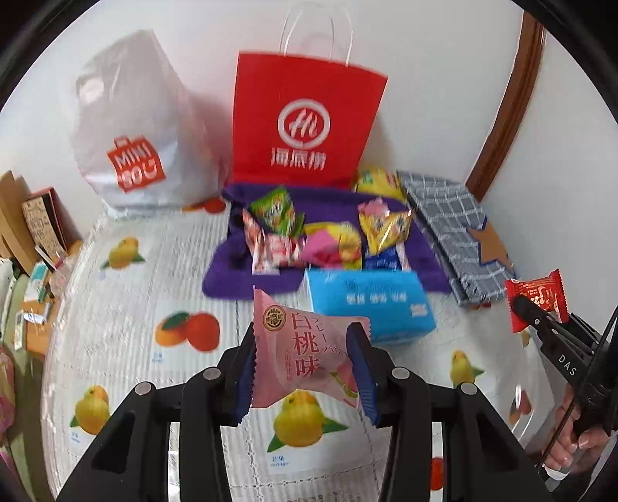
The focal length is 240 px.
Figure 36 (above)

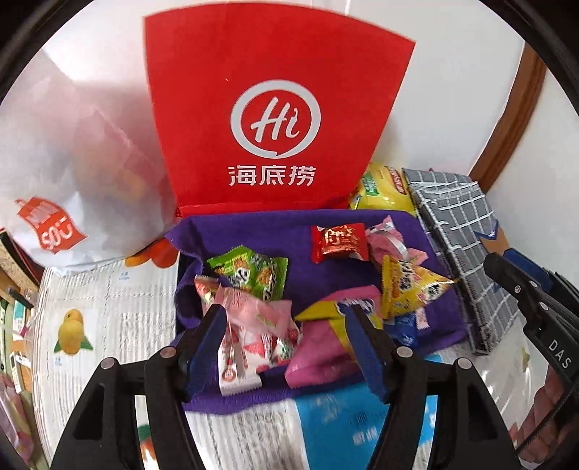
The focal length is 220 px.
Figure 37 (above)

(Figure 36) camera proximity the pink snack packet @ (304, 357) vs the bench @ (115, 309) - the pink snack packet
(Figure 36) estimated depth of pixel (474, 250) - 43.4 cm
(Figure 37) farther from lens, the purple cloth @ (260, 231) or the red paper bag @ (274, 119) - the purple cloth
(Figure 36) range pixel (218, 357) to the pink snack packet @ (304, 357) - 18.1 cm
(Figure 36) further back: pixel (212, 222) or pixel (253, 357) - pixel (212, 222)
